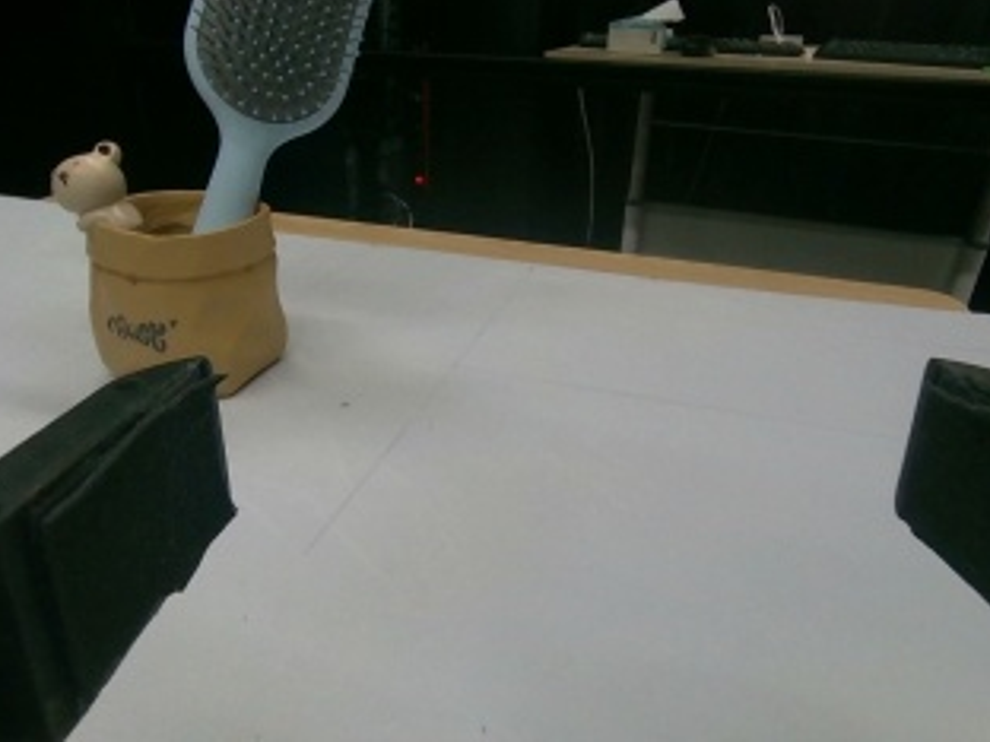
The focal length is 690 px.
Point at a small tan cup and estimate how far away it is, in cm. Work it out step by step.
Position in the image: (185, 299)
Endpoints: (89, 298), (273, 289)
Span in the image = sqrt((273 - 89)^2 + (298 - 289)^2) = 184 px
Physical span: about 7.8 cm
Depth = focal length * physical span / span in the image = 690 * 7.8 / 184 = 29.2 cm
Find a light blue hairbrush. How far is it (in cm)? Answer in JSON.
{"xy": [274, 30], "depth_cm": 28.8}
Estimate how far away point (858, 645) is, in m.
0.198
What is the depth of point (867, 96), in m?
1.085
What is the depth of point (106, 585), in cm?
6.6
